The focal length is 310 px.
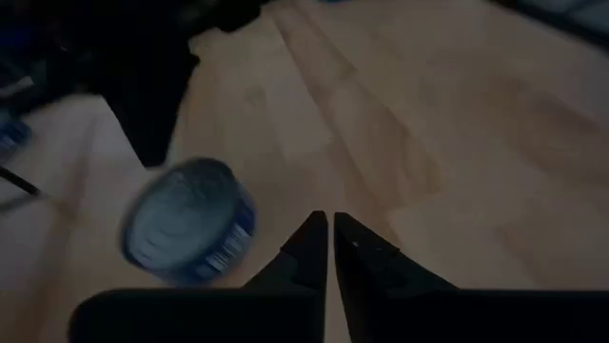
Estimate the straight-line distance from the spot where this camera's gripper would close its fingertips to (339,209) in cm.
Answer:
9.5

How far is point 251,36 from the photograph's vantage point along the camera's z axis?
0.424 m

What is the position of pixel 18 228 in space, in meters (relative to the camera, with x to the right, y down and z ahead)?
(-0.282, 0.053, 0.298)

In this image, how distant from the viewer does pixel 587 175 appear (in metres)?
0.170

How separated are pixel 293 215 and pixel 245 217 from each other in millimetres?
33

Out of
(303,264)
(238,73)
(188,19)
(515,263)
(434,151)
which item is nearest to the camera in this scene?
(303,264)

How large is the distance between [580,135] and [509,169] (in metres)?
0.048

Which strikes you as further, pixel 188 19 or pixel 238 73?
pixel 238 73

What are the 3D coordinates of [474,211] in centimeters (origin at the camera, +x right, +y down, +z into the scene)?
(9.6, 2.1, 17.6)

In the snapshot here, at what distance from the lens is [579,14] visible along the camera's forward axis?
252mm

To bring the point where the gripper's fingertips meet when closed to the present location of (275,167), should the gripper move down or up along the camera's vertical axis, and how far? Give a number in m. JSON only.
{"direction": "up", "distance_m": 0.024}

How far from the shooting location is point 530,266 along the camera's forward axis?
0.150m

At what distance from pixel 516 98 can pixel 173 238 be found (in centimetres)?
25.2

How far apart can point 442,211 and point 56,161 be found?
1.383 ft

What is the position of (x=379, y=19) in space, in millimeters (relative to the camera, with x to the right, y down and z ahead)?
(83, -177, 351)

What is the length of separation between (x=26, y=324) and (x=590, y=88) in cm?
42.7

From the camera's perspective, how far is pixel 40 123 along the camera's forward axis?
1.489ft

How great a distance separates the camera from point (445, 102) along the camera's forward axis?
9.32 inches

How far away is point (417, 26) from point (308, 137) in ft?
0.585

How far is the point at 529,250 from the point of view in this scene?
0.507 feet

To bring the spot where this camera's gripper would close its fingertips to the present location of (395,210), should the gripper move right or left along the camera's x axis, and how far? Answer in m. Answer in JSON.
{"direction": "right", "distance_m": 0.045}

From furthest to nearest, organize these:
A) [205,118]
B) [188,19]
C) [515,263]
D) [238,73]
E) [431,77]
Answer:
1. [238,73]
2. [205,118]
3. [431,77]
4. [188,19]
5. [515,263]

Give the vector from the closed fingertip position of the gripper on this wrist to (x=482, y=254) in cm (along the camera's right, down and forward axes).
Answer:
(8.2, 2.3, 5.0)

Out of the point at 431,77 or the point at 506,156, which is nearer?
the point at 506,156

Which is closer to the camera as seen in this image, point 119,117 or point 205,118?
point 119,117

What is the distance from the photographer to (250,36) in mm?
425

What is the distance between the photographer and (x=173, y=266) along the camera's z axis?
0.178 metres
